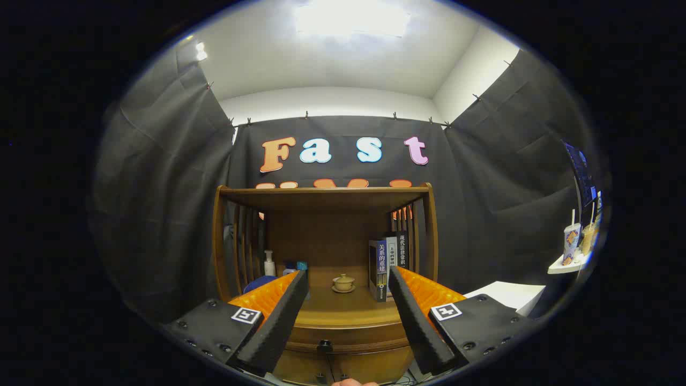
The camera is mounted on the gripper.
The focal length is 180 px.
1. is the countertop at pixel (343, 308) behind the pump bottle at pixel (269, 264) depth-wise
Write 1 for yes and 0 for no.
0
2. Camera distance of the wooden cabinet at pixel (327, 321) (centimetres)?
Around 36.8 centimetres
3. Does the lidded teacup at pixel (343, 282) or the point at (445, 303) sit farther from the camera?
The lidded teacup at pixel (343, 282)
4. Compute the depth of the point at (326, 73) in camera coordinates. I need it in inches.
Around 79.4 inches
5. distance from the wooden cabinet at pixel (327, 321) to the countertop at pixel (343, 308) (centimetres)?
Around 10.4 centimetres
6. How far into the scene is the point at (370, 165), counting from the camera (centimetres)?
Around 129.7 centimetres
